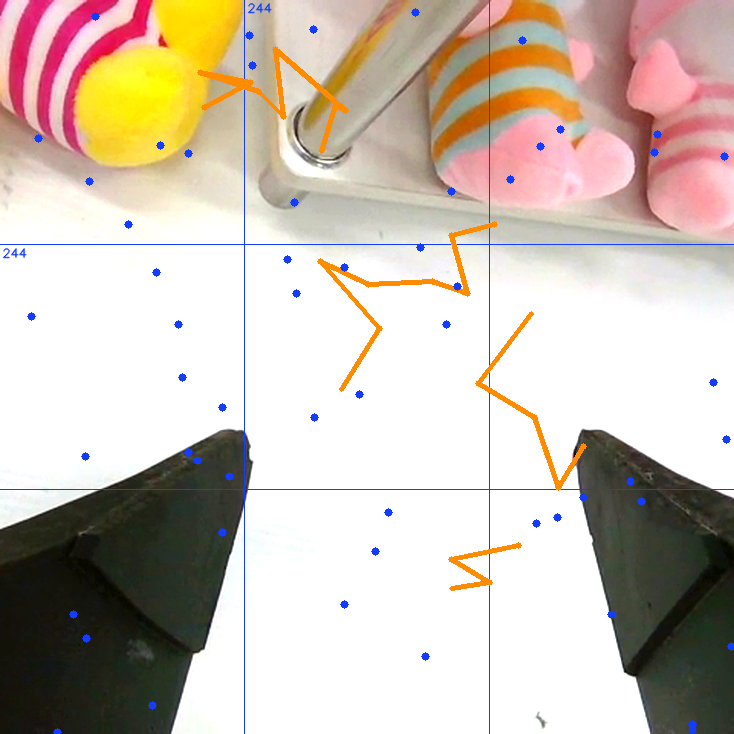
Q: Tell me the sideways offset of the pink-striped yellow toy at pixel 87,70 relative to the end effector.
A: 0.122m left.
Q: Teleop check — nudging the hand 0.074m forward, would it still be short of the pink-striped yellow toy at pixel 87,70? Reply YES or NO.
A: YES.
